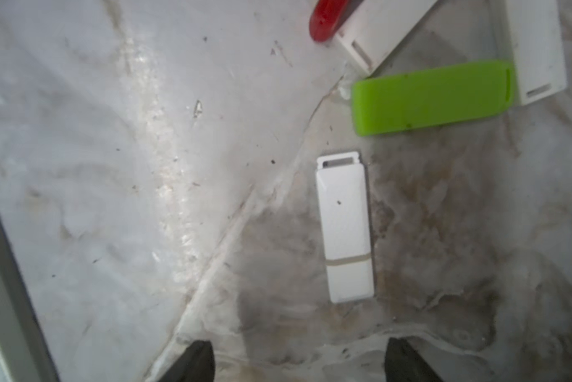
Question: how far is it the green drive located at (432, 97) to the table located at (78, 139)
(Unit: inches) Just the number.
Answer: 5.0

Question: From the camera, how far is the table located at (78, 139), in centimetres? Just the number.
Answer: 10.2

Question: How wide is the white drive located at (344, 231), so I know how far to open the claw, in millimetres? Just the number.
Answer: 19

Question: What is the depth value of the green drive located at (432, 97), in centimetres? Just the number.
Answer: 9.9

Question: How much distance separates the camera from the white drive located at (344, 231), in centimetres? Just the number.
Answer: 11.2

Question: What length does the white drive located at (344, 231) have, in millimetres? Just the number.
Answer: 60

